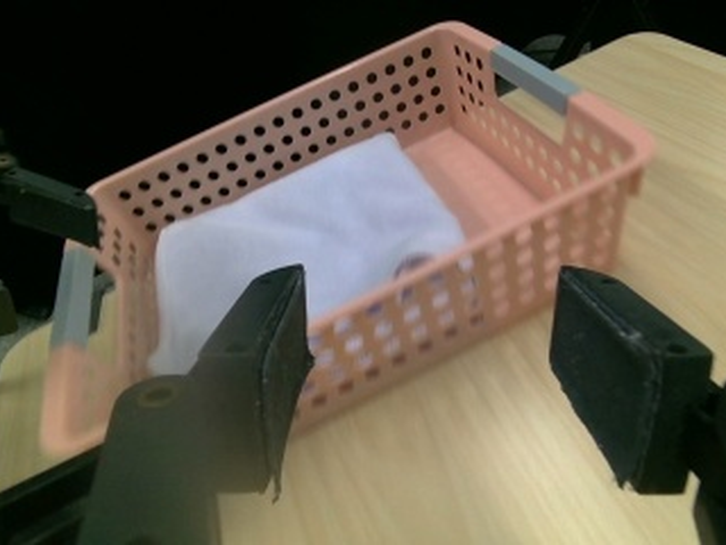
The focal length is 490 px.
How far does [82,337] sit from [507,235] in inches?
8.48

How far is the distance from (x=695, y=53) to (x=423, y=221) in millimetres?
276

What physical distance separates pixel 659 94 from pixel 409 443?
318 millimetres

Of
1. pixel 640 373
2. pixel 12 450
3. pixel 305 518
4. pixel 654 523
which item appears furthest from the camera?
pixel 12 450

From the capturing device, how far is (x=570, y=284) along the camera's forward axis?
9.1cm

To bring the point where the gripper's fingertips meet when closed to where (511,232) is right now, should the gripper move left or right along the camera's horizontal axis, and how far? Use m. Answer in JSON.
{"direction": "right", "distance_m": 0.052}

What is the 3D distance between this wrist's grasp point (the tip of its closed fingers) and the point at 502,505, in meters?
0.148

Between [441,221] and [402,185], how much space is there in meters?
0.041

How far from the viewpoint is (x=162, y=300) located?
334mm

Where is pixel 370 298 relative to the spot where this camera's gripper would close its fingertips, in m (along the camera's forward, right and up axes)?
(0.104, -0.011, -0.005)

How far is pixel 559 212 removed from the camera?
0.218 metres

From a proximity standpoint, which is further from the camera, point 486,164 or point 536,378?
point 486,164

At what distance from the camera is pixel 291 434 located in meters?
0.269

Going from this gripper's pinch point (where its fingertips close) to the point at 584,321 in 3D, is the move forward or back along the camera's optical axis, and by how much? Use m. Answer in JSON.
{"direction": "back", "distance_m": 0.025}

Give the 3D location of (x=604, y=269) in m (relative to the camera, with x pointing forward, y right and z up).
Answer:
(0.265, 0.133, 0.002)

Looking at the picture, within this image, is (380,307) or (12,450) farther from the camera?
(12,450)

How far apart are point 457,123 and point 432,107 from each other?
24 millimetres

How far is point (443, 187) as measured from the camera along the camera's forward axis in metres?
0.361

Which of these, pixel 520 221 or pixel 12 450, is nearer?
pixel 520 221

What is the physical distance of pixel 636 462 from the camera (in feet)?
0.234

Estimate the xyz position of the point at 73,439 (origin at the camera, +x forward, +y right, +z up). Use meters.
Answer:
(0.209, -0.119, -0.069)

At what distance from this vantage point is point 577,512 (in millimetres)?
202

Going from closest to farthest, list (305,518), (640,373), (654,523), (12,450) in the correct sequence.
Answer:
1. (640,373)
2. (654,523)
3. (305,518)
4. (12,450)

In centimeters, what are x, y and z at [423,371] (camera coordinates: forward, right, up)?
(26.9, 3.3, -5.4)

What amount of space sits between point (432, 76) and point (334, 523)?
12.32 inches

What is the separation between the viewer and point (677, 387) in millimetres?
67

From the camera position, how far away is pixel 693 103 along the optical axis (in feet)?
1.118
